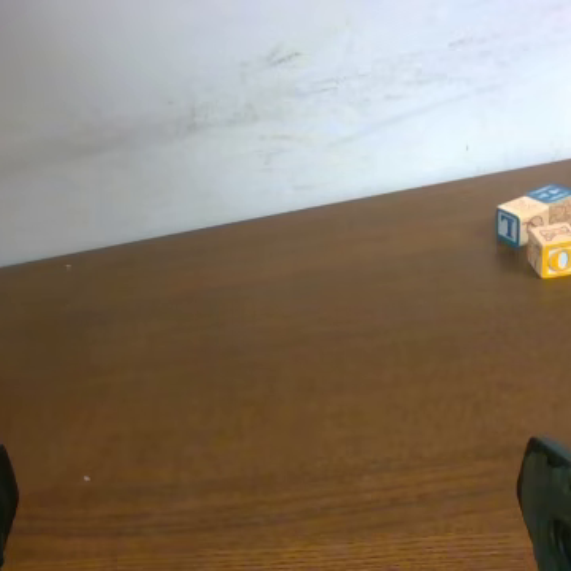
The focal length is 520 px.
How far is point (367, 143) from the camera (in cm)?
58.4
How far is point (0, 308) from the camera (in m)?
0.58
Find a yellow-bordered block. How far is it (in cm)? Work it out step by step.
Pixel: (557, 245)
Endpoints: (553, 224), (559, 276)
Apparent size = √((559 - 553)² + (276 - 224)²) = 52 px
True size ≈ 4.0 cm
Depth = focal length · true size / apparent size = 520 · 4.0 / 52 = 40.0 cm
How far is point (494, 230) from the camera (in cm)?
47.6
